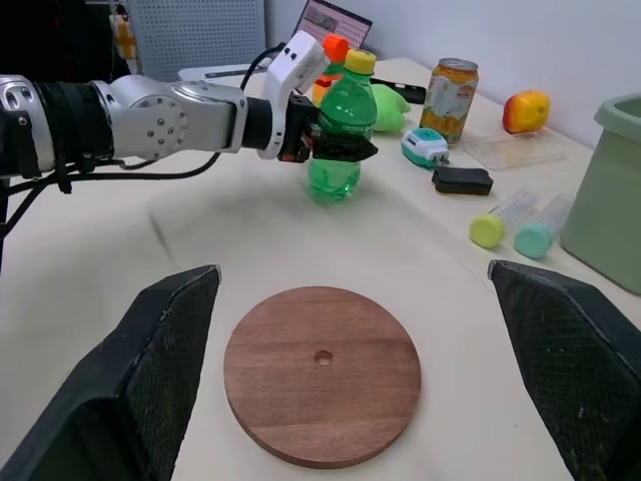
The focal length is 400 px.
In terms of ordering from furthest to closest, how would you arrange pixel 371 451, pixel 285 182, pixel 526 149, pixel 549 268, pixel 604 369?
pixel 526 149
pixel 285 182
pixel 549 268
pixel 371 451
pixel 604 369

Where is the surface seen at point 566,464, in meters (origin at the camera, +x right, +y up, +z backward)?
(0.046, -0.041, -0.072)

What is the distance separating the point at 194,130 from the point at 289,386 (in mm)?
231

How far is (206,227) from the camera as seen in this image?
1.331ft

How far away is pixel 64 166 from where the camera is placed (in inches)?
11.64

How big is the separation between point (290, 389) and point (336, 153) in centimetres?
24.6

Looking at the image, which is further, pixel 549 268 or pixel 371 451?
pixel 549 268

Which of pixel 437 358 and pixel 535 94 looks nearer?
pixel 437 358

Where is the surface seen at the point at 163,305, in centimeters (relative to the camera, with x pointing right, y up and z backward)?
(-2.8, -1.2, -7.2)

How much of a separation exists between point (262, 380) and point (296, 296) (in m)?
0.081

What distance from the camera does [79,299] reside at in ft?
1.076

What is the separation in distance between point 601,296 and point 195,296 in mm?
79

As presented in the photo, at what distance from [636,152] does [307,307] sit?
30.7cm

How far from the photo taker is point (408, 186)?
0.495 m

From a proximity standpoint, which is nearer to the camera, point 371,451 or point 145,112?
point 371,451

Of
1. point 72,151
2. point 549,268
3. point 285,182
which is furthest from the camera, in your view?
point 285,182

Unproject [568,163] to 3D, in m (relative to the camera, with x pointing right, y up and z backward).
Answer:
(0.371, 0.113, -0.573)

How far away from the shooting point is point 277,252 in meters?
0.386

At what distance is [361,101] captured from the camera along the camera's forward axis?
40.5cm

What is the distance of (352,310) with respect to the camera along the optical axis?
1.065ft

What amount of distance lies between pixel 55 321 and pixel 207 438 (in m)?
0.163

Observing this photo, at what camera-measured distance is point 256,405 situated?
0.846 ft

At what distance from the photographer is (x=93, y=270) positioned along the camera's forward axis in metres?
0.353
